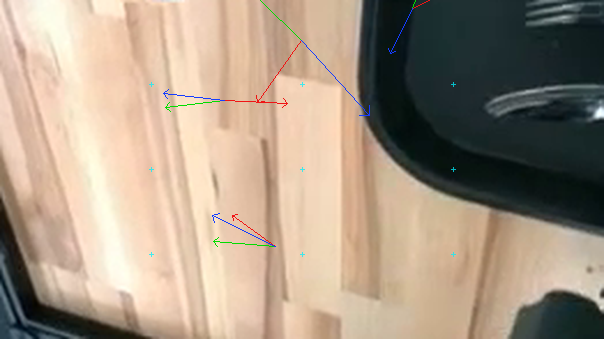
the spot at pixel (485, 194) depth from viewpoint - 16.3 in
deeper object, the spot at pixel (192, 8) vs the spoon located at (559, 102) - the spot at pixel (192, 8)
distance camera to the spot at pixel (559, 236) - 17.6 in
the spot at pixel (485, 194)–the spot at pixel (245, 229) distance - 7.9 in
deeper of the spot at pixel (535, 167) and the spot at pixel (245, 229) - the spot at pixel (245, 229)
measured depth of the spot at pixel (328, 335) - 23.7 in
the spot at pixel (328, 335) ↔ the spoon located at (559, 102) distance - 11.7 in
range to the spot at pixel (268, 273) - 22.7 in
